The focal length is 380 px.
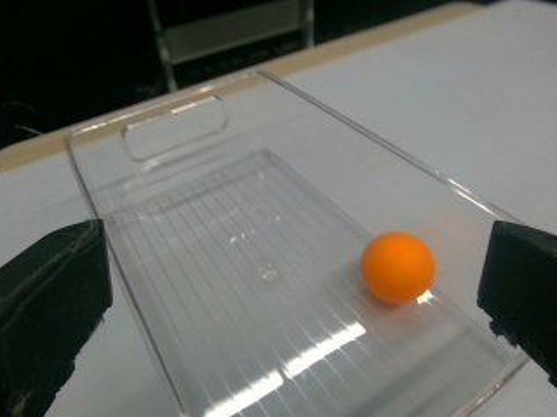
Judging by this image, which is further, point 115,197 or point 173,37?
point 173,37

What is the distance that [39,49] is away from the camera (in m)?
1.242

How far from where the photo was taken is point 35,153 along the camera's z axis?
1.375ft

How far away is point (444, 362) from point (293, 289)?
93mm

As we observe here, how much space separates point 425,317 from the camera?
0.738 ft

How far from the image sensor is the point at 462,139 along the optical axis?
1.168ft

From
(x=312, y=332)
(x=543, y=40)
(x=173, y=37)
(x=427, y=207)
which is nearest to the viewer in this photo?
(x=312, y=332)

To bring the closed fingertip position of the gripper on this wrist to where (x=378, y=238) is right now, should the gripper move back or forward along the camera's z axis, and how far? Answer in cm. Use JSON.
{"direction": "forward", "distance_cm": 10.9}

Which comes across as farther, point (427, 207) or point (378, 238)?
point (427, 207)

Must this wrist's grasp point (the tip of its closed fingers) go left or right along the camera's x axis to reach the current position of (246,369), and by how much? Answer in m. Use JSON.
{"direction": "left", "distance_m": 0.022}

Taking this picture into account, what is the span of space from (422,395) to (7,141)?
1.303m

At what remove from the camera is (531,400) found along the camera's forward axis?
192 millimetres

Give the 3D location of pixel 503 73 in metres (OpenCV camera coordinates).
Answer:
(0.260, -0.156, 0.445)

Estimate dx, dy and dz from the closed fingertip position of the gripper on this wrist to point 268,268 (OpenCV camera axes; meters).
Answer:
(-0.011, 0.033, 0.142)

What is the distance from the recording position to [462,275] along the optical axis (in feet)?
0.810

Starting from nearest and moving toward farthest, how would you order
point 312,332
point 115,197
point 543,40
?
point 312,332 < point 115,197 < point 543,40

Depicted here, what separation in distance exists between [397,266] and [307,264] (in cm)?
6.7

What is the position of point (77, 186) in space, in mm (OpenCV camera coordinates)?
(-184, -20, 337)

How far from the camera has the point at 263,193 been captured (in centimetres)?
31.3

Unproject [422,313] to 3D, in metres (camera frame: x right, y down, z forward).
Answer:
(0.085, 0.062, 0.227)

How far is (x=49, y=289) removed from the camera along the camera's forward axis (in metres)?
0.062

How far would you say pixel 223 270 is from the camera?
25.7cm

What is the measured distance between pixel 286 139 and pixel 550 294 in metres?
0.313

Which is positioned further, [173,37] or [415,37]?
[173,37]

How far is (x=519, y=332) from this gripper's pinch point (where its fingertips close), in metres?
0.060

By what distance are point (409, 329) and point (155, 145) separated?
289mm

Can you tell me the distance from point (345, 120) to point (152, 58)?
4.860 ft
